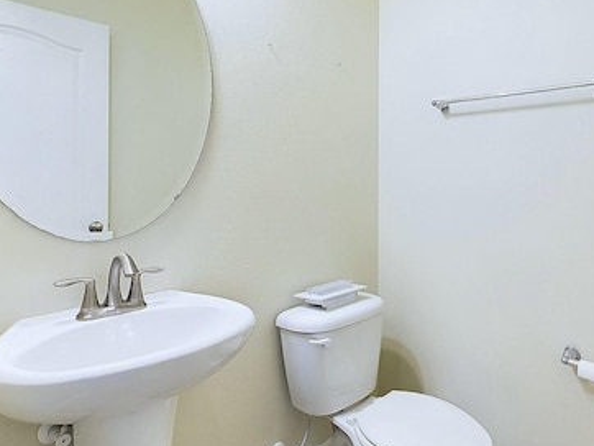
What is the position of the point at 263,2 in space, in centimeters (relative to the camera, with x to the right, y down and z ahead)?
(-10, -73, 144)

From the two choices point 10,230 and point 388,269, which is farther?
point 388,269

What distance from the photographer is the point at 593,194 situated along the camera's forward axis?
47.3 inches

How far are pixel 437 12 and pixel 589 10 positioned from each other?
1.84 ft

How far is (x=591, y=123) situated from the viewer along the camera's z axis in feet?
3.90

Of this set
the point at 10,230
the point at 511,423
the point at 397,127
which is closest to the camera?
the point at 10,230

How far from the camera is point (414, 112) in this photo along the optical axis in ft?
5.52

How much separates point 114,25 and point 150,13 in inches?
4.0

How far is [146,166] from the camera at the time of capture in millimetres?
1286

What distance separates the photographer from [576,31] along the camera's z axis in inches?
46.9

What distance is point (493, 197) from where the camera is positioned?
4.77 ft

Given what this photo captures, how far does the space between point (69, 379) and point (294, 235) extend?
87 cm

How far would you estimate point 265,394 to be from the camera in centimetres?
157

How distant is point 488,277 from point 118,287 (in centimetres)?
115

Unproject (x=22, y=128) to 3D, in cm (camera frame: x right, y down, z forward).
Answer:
(-59, -22, 111)

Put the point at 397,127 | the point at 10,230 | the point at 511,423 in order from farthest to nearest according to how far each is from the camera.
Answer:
the point at 397,127 → the point at 511,423 → the point at 10,230

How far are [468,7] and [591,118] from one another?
62cm

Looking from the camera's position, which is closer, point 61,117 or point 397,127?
point 61,117

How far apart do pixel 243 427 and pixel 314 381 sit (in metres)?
0.27

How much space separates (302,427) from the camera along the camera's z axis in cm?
169

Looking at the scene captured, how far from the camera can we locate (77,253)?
1.19 m

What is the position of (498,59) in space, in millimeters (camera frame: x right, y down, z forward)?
(710, -574, 1399)
